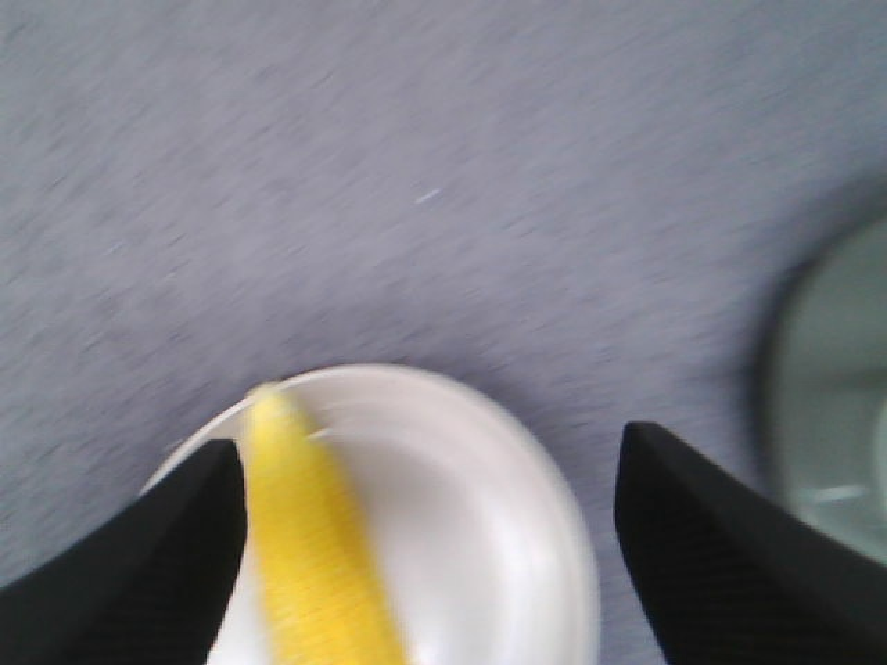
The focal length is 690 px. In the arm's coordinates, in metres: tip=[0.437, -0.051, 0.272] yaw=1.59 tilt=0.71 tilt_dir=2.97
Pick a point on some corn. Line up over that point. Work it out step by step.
Corn: pixel (327, 615)
Going straight down, the gripper lands at: (348, 508)
Gap right in the picture ≈ -0.007 m
Gap up in the picture ≈ -0.040 m
Picture right, in the arm's axes = (cos(yaw), sin(yaw)) = (cos(1.59), sin(1.59)) = (-0.019, 1.000)
Picture up, in the arm's axes = (-sin(yaw), cos(yaw)) = (-1.000, -0.019)
Move = gap right × picture right + gap up × picture up = -0.007 × (-0.019, 1.000) + (-0.040) × (-1.000, -0.019) = (0.040, -0.006) m
New position = tip + move = (0.437, -0.051) + (0.040, -0.006) = (0.477, -0.057) m
Distance to move = √(0.040² + (-0.006)²) = 0.040 m
Lined up before the move (within 0.02 m)? 0.040 ≥ 0.02, so no
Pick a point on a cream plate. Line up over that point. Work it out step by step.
Cream plate: pixel (478, 529)
Going straight down, the gripper lands at: (348, 508)
Gap right in the picture ≈ 0.059 m
Gap up in the picture ≈ -0.008 m
Picture right, in the arm's axes = (cos(yaw), sin(yaw)) = (cos(1.59), sin(1.59)) = (-0.019, 1.000)
Picture up, in the arm's axes = (-sin(yaw), cos(yaw)) = (-1.000, -0.019)
Move = gap right × picture right + gap up × picture up = 0.059 × (-0.019, 1.000) + (-0.008) × (-1.000, -0.019) = (0.007, 0.059) m
New position = tip + move = (0.437, -0.051) + (0.007, 0.059) = (0.444, 0.008) m
Distance to move = √(0.007² + 0.059²) = 0.059 m
Lined up before the move (within 0.02 m)? 0.059 ≥ 0.02, so no
